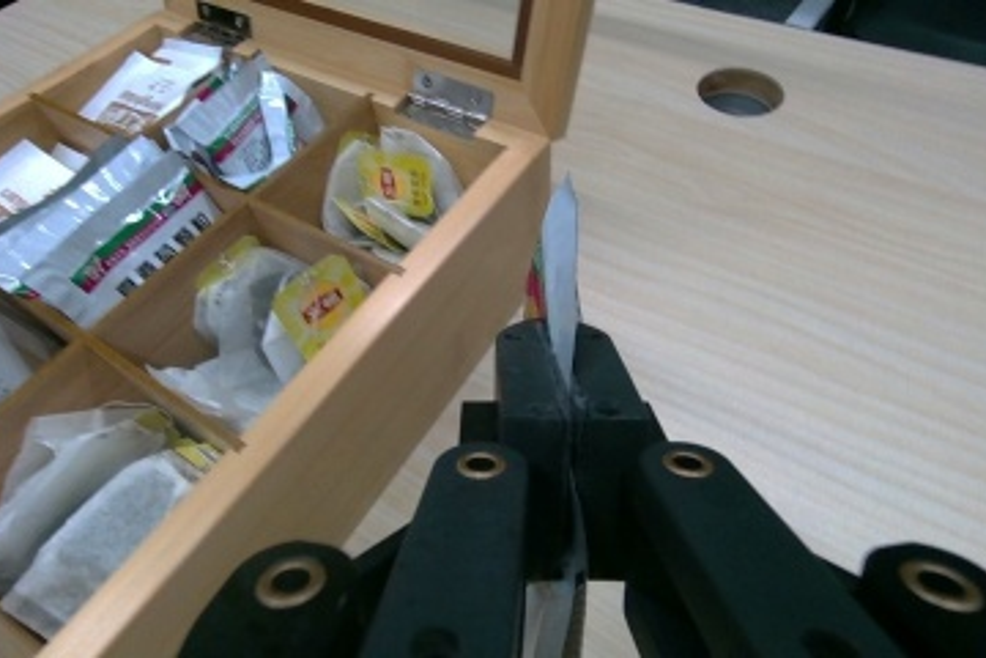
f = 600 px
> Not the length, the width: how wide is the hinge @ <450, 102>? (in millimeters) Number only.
19
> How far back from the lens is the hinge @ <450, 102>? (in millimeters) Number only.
238
